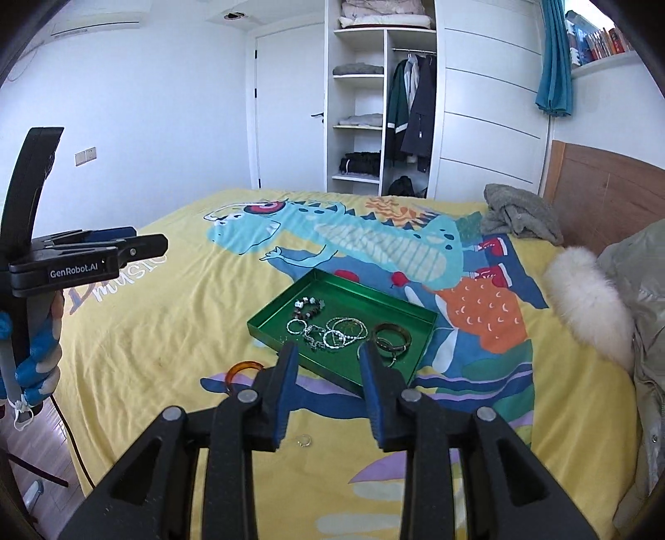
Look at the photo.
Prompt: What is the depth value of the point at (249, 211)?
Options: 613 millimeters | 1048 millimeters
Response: 1048 millimeters

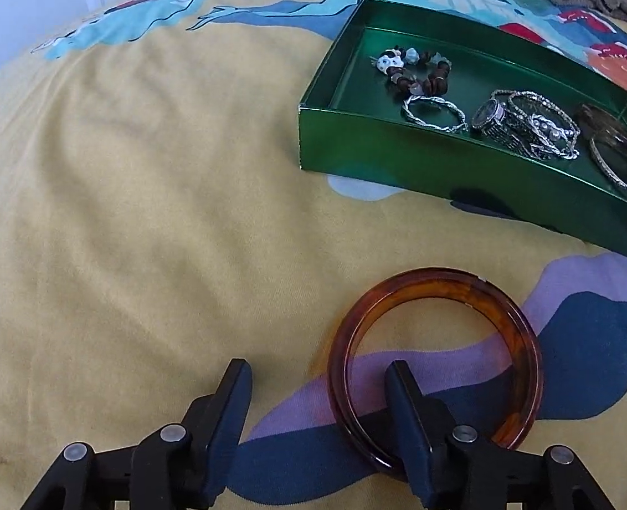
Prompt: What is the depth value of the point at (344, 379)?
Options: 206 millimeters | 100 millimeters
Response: 100 millimeters

